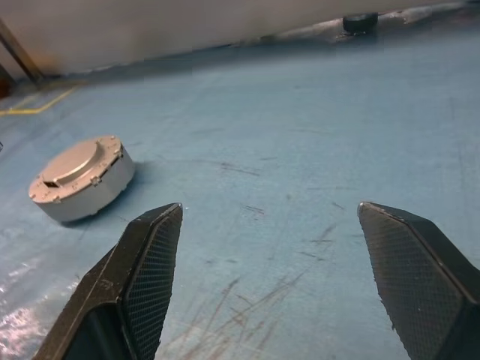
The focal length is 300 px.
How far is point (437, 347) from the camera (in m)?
0.065
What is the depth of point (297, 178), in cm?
24.8
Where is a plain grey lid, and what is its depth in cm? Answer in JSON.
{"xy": [76, 161], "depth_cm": 28.2}
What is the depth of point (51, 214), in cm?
27.7
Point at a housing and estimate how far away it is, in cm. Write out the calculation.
Position in the image: (82, 178)
Endpoints: (42, 209), (125, 149)
Apparent size = √((125 - 42)² + (209 - 149)²) = 102 px
Real size ≈ 9.3 cm
Distance from the camera = focal length · real size / apparent size = 300 · 9.3 / 102 = 27.4 cm
